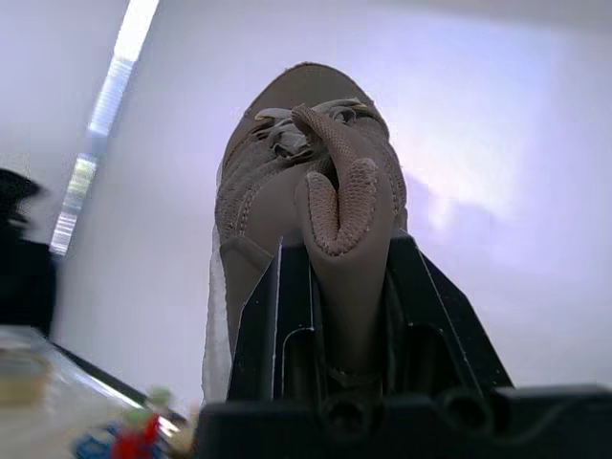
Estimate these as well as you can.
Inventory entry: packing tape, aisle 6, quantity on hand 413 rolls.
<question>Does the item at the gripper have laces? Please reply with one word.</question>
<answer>Yes</answer>
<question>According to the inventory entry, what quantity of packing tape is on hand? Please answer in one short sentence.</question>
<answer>There are 413 rolls of packing tape on hand.</answer>
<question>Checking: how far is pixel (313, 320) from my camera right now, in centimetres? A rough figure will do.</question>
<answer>Around 6 centimetres.</answer>
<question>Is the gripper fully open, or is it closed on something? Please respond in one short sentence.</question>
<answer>The gripper is closed on the heel of a shoe.</answer>
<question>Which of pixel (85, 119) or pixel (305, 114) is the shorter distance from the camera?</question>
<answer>Pixel (305, 114).</answer>
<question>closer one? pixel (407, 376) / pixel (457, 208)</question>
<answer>Pixel (407, 376).</answer>
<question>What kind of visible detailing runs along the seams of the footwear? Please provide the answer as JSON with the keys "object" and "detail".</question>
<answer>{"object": "shoe", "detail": "stitching"}</answer>
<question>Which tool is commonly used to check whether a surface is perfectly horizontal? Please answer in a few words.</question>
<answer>A spirit level</answer>
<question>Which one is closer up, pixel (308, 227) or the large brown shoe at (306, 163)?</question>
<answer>Pixel (308, 227).</answer>
